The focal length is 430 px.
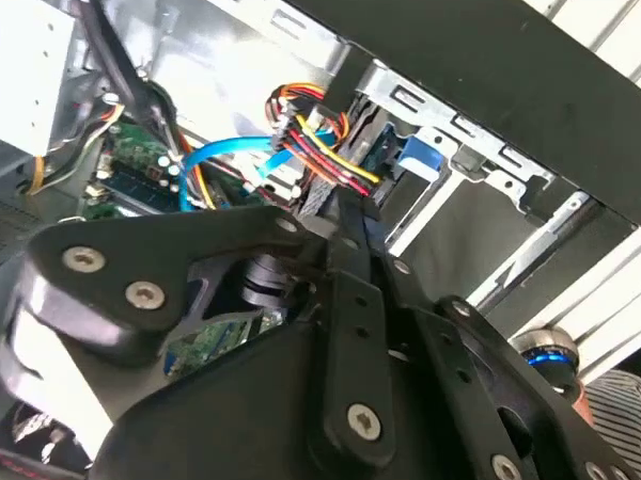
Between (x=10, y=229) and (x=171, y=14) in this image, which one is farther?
(x=10, y=229)

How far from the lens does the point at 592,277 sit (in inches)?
15.19

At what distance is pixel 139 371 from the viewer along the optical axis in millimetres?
68

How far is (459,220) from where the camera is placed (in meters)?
0.283

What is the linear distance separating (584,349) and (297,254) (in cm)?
43.9

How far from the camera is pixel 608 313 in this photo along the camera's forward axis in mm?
405

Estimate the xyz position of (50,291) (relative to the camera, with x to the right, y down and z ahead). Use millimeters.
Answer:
(-41, 8, 64)

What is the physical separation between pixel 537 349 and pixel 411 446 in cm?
39.7

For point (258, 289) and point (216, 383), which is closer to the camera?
point (216, 383)

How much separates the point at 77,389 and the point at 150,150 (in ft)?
0.971

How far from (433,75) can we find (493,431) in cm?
10.8

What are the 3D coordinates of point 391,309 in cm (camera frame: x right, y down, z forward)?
(1.9, 1.8, 11.1)

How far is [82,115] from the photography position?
24.9 centimetres

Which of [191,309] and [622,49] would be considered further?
[622,49]

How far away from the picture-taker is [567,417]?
91 millimetres

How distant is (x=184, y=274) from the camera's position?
8.0 centimetres

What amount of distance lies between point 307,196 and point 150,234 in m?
0.179

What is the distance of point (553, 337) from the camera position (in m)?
0.413

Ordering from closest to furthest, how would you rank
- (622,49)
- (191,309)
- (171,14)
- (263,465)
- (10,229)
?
1. (263,465)
2. (191,309)
3. (171,14)
4. (622,49)
5. (10,229)

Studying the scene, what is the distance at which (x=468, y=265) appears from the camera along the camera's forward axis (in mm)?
251

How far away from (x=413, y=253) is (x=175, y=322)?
27.4 centimetres

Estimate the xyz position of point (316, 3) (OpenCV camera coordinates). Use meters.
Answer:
(-0.001, -0.073, 0.129)

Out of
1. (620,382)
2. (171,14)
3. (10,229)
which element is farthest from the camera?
(620,382)
